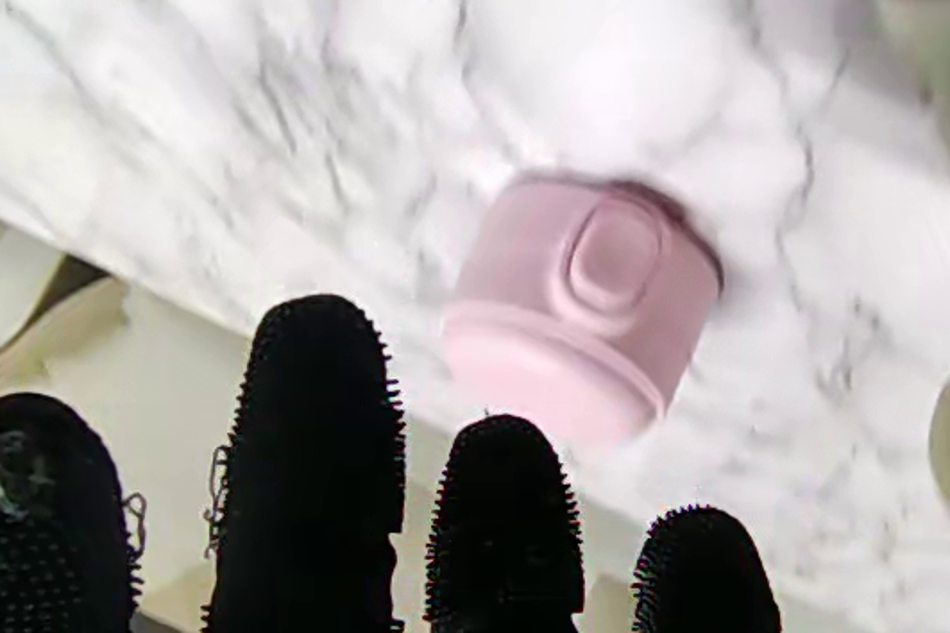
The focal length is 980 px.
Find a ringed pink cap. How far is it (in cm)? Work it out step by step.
Pixel: (589, 281)
Endpoints: (469, 257), (692, 355)
Apparent span = √((692 − 469)² + (355 − 257)²) = 244 px
True span ≈ 5.9 cm
Depth = focal length × true span / apparent span = 980 × 5.9 / 244 = 23.7 cm
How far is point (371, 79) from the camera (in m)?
0.233
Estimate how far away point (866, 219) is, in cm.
20.0
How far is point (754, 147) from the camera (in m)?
0.194
